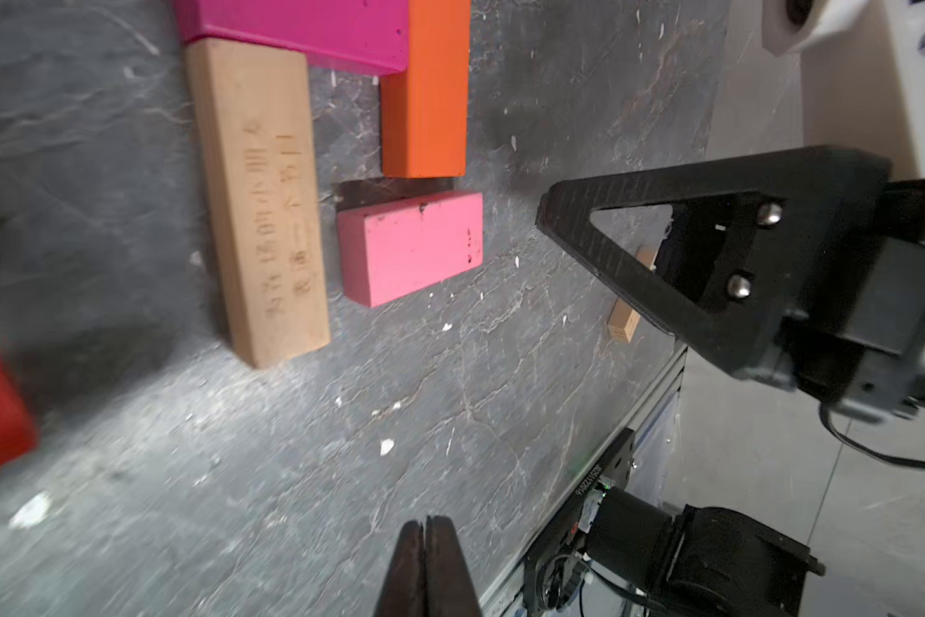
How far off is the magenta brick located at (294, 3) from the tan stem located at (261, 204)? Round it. Roughly 2 inches
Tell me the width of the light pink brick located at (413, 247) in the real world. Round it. Roughly 1 inch
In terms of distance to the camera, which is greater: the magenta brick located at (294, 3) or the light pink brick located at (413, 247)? The light pink brick
